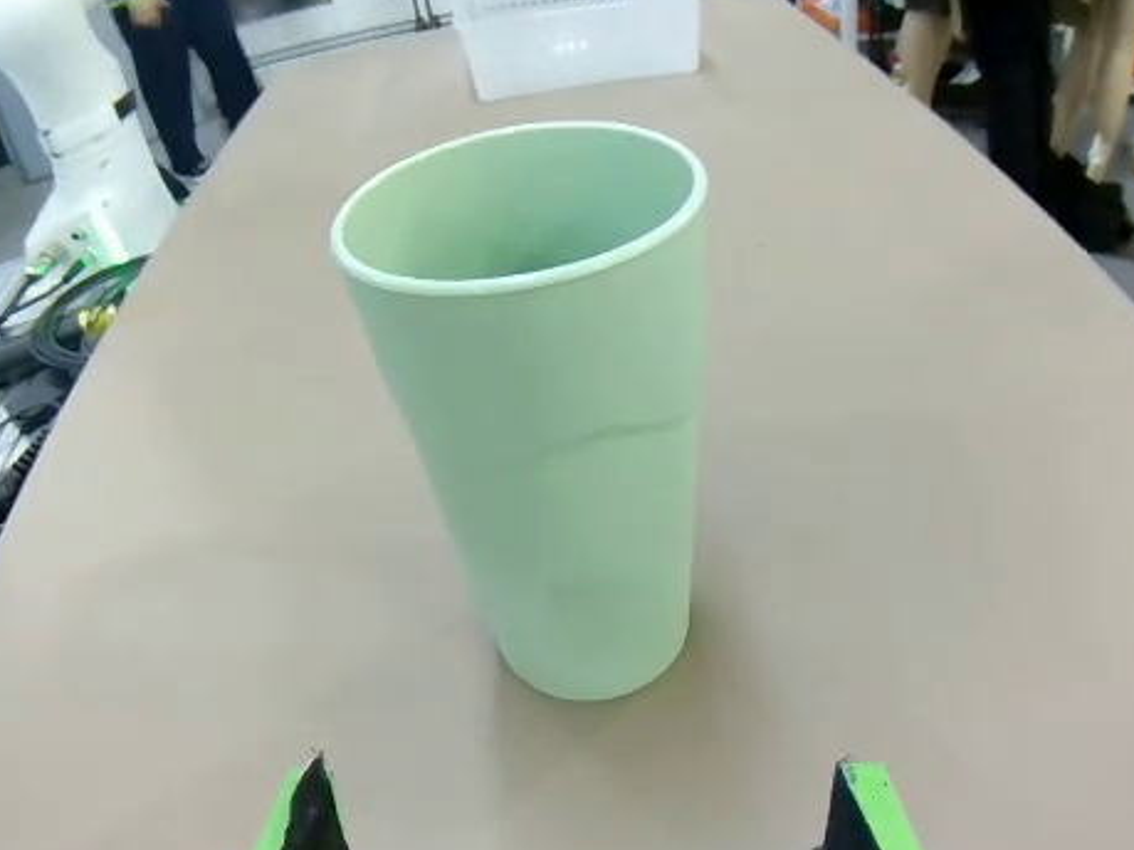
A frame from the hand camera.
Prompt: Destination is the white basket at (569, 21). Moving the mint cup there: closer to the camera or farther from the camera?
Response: farther

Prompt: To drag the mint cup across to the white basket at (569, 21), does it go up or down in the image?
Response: up

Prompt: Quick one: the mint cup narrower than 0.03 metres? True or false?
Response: false

